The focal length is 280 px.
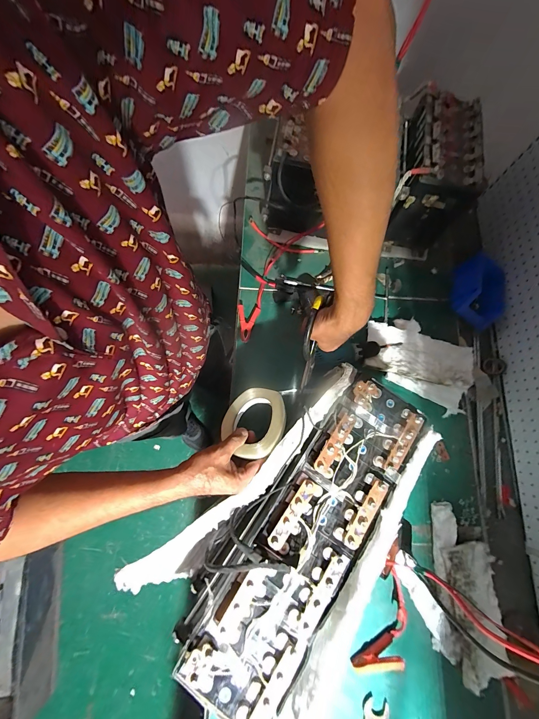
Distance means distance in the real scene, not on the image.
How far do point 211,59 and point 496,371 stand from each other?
2.991ft

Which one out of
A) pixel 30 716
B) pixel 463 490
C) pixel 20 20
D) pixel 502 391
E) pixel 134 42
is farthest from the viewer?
pixel 30 716

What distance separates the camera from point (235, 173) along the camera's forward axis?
1146 mm

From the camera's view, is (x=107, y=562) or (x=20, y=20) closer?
(x=20, y=20)

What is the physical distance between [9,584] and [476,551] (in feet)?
5.77

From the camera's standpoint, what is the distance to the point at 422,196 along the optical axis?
631mm

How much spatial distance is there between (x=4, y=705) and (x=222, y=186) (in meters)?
2.28

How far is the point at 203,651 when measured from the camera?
1.203 ft

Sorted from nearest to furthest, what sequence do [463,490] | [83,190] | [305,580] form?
[83,190]
[305,580]
[463,490]

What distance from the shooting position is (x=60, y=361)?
19.6cm

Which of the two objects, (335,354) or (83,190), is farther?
(335,354)

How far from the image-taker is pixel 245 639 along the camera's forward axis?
0.38 m

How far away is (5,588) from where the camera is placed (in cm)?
118.9

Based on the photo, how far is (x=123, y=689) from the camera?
1.15 m

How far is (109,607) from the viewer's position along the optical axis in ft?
4.04

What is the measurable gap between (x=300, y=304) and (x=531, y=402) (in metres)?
0.62

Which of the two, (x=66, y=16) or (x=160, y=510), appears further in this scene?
(x=160, y=510)

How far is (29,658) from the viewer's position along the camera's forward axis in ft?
3.57

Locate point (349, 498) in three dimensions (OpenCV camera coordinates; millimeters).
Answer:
(125, 216, 433)

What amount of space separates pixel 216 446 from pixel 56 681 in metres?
1.53

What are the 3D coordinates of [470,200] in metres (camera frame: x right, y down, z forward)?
(0.446, -0.353, 0.615)

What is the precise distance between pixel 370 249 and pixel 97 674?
1855 mm

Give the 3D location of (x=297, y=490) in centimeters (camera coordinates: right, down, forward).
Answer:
(4.3, 20.4, 43.2)
